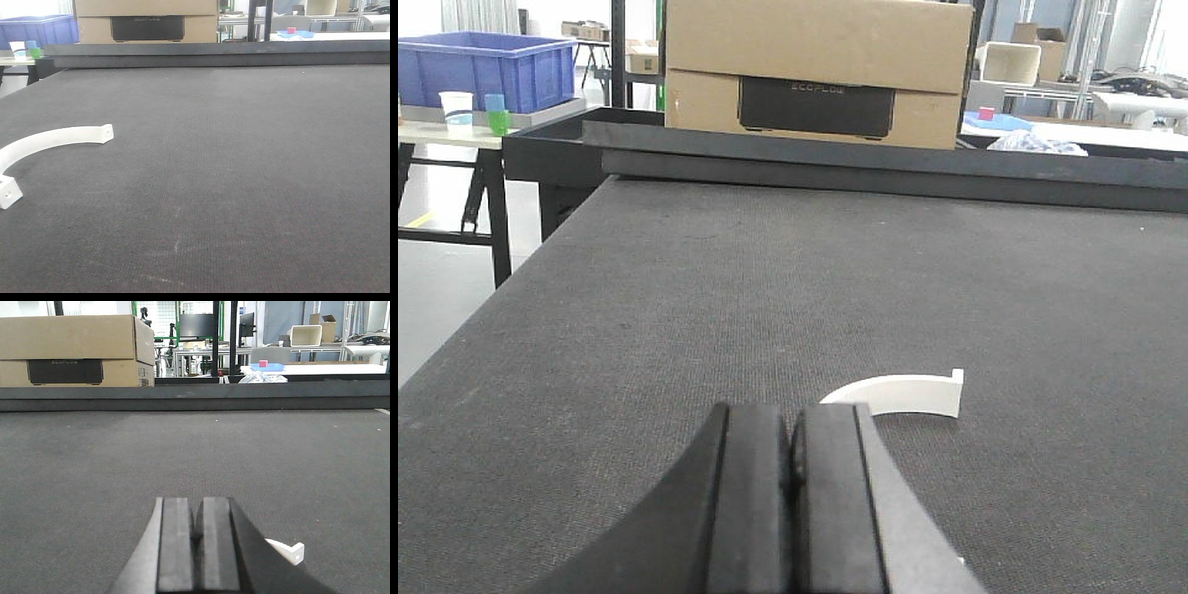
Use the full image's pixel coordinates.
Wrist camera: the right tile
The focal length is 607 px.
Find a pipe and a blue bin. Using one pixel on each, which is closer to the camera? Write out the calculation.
Pipe: pixel (903, 394), depth ~ 40.5 cm
Blue bin: pixel (484, 68), depth ~ 138.3 cm
Comparison: 40.5 < 138.3
Closer to the camera: pipe
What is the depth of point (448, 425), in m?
0.37
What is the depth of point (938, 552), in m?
0.07
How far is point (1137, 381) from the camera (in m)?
0.47
